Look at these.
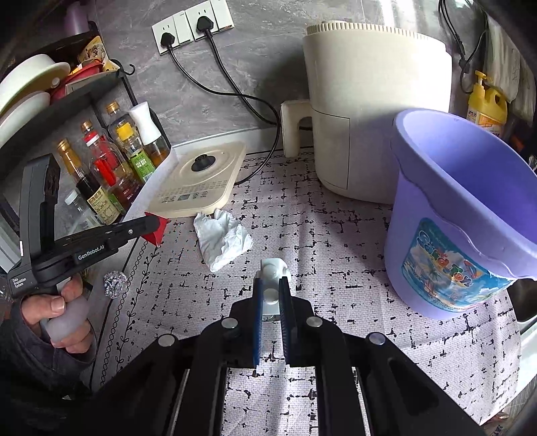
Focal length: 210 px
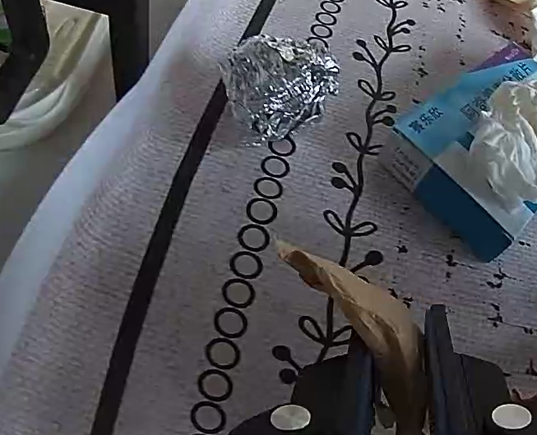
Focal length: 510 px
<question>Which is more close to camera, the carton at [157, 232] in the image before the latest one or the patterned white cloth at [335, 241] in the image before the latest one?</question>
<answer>The carton</answer>
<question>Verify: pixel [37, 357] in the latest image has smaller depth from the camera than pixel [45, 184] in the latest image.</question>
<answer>Yes</answer>
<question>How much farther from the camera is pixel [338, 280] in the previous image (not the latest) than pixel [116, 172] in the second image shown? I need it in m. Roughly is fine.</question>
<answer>0.05m</answer>
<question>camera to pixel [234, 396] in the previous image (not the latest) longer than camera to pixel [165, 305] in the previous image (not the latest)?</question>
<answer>No</answer>
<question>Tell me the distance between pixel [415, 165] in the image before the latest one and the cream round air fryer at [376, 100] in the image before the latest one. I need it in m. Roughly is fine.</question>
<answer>Roughly 0.13m</answer>
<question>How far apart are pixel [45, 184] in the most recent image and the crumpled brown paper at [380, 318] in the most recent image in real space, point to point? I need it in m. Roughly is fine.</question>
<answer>Roughly 0.13m</answer>
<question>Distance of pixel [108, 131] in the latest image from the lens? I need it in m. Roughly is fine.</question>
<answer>Roughly 0.16m</answer>
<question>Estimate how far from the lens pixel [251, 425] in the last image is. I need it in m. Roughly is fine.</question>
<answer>Roughly 0.08m</answer>
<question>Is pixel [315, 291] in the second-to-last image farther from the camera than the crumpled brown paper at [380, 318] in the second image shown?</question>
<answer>Yes</answer>
